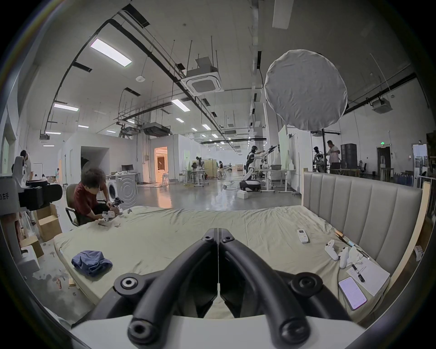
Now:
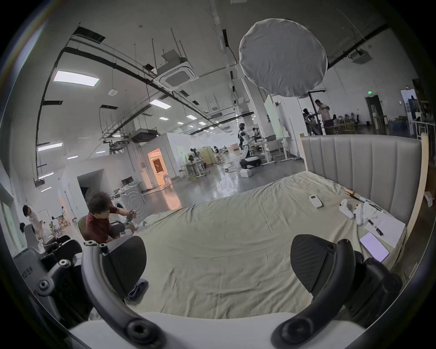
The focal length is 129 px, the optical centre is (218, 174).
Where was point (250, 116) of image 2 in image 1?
[261, 142]
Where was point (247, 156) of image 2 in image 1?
[249, 179]
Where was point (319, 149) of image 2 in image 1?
[318, 186]
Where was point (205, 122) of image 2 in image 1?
[218, 135]
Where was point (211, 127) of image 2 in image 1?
[222, 141]
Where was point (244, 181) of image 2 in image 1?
[238, 202]
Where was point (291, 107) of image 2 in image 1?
[303, 142]
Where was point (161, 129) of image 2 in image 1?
[174, 130]
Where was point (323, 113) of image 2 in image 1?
[332, 155]
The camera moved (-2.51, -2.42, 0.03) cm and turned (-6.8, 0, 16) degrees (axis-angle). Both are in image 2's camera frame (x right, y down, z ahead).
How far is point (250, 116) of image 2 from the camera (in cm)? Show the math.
Same point in image 1: (261, 142)
Lens distortion: too large to triangulate
Estimated depth ≈ 703.6 cm
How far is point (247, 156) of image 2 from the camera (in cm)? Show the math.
Same point in image 1: (249, 179)
Lens distortion: small
With the camera's turn undone = (249, 179) rotated by (6.8, 0, -16) degrees = (247, 155)
Parallax in y = 155 - 156 = -1 px, too small to triangulate
Estimated depth ≈ 432.3 cm
